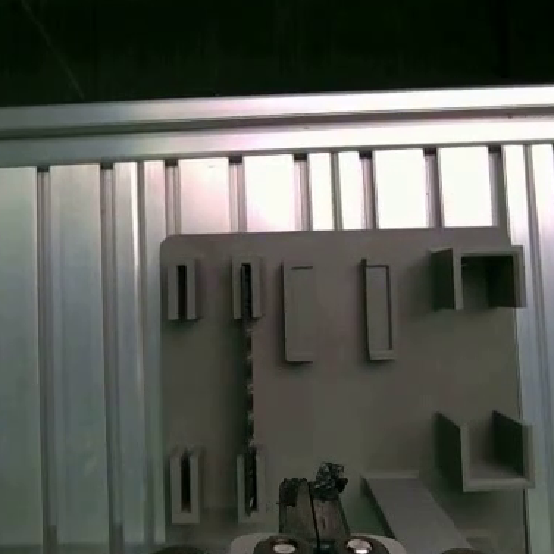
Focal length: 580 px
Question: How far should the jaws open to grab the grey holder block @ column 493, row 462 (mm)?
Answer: Looks like 53 mm.

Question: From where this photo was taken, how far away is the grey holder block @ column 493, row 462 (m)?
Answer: It's roughly 0.324 m from the lens.

